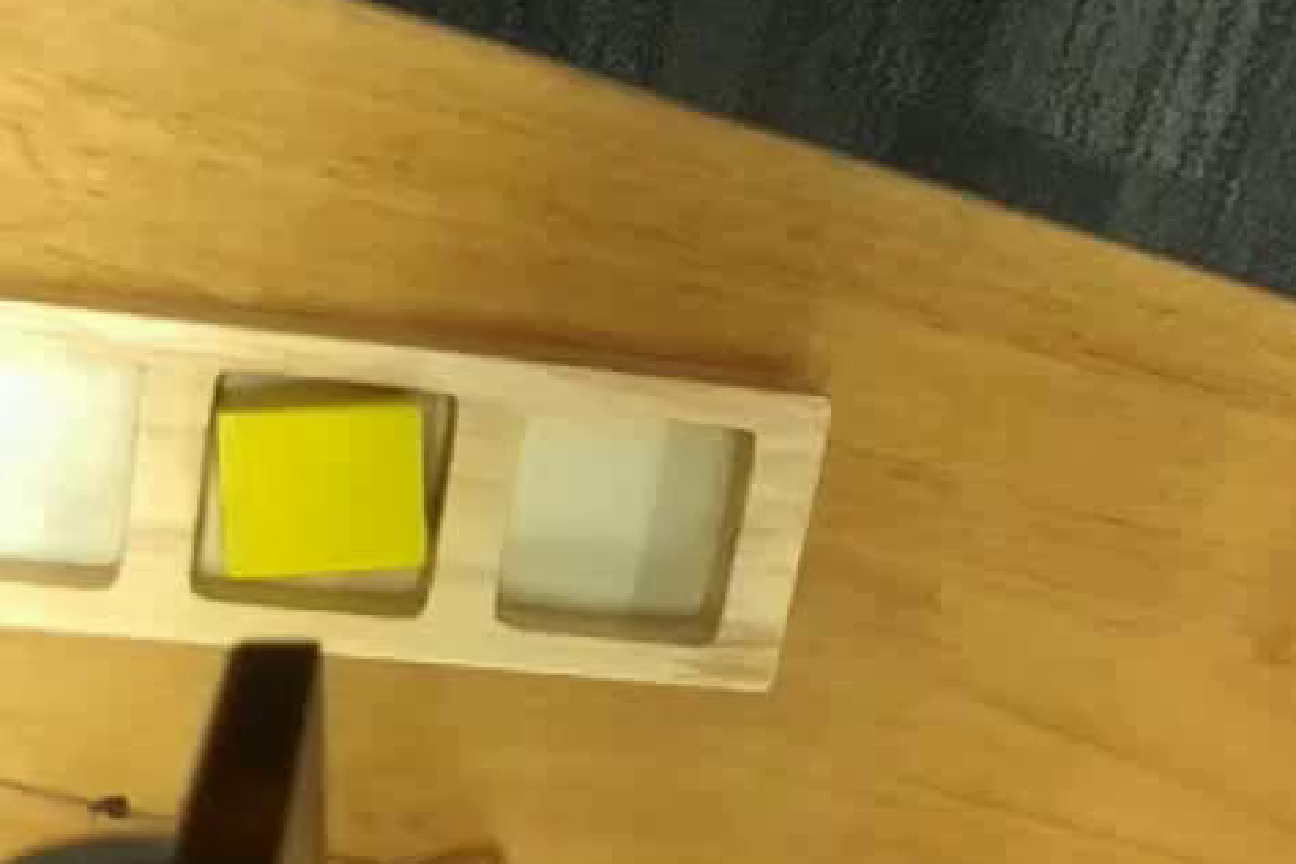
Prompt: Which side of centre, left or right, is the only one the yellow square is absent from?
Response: right

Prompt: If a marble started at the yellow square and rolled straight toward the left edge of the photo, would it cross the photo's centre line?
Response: no

